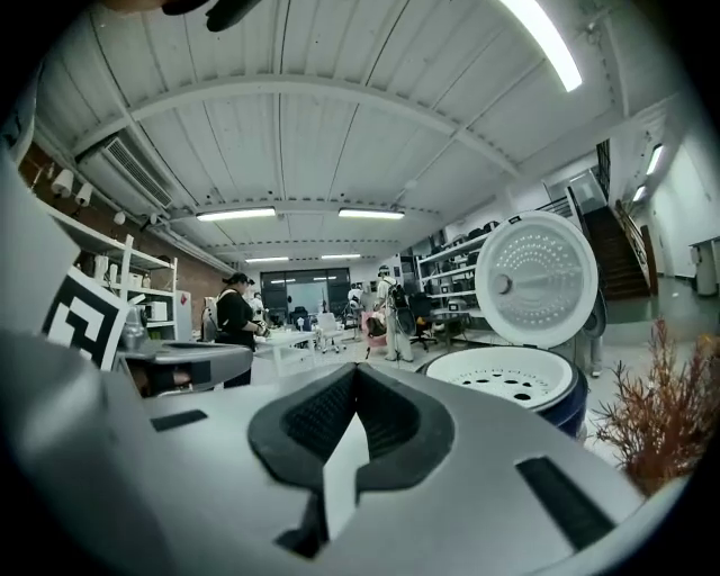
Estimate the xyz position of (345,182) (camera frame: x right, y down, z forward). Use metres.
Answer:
(-0.206, -1.492, 2.354)

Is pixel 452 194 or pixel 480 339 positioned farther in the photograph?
pixel 452 194

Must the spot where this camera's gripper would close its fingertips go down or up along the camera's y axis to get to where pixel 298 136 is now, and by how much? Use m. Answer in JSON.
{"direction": "up", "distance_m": 1.608}

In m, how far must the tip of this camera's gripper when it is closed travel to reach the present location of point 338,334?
3.77

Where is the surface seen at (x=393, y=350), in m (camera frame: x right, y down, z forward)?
(0.559, 1.147, 2.682)

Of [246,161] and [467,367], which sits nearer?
[467,367]

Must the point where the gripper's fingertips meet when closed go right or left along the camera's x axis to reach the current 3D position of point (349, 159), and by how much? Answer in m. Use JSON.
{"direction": "left", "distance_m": 0.123}

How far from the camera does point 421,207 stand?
327.2 centimetres

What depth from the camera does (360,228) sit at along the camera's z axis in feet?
13.26

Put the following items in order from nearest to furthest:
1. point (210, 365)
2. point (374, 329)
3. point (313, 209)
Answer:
1. point (210, 365)
2. point (313, 209)
3. point (374, 329)

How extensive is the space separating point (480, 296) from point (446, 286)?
10.817ft

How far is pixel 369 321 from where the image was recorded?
10.639 feet

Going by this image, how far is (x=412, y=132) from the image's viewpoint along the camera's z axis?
1501 mm

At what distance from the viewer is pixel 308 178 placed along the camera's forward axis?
213.8 cm

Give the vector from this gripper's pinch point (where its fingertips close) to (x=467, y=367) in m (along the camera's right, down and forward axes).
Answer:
(0.224, 0.120, 0.181)

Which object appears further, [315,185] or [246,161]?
[315,185]

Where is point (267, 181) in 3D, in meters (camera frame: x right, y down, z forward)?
(-1.302, -1.409, 2.024)

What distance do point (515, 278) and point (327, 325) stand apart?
3.97 meters

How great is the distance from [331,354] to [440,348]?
2190 mm

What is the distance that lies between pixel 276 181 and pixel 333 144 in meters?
1.00

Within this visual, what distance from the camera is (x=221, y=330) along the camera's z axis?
3.807 ft

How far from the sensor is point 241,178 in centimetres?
182.1

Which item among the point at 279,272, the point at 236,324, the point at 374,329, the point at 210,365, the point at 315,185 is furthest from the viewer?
the point at 279,272

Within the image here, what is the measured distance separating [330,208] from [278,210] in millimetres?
863

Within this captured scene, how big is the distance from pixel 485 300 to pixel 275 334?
2179 millimetres

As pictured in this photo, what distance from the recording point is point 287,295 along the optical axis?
15.912ft

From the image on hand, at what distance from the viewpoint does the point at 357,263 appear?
17.380ft
